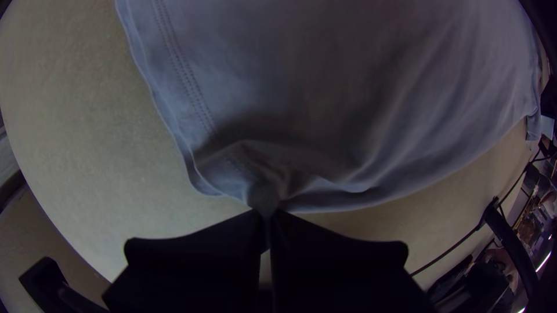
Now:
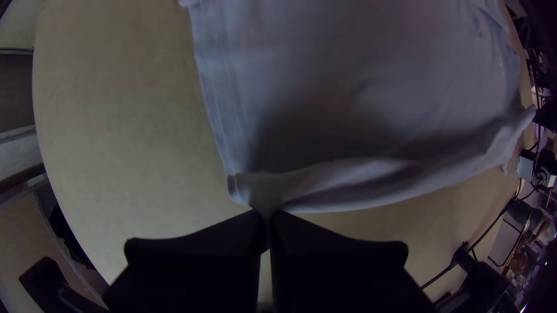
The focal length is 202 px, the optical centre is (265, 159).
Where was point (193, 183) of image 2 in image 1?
[117, 119]
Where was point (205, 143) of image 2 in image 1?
[122, 57]
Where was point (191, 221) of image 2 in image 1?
[127, 175]
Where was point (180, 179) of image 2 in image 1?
[103, 117]
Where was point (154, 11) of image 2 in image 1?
out of view
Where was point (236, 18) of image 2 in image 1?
out of view
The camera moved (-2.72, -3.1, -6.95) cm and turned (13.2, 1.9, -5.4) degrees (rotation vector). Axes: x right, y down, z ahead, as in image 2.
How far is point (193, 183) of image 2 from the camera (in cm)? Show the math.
Match in image 1: (117, 119)
Lens distortion: too large to triangulate
Depth by eye ≈ 16.3 cm
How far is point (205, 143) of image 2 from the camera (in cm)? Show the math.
Match in image 1: (122, 57)
Lens distortion: too large to triangulate
Depth by eye ≈ 15.6 cm
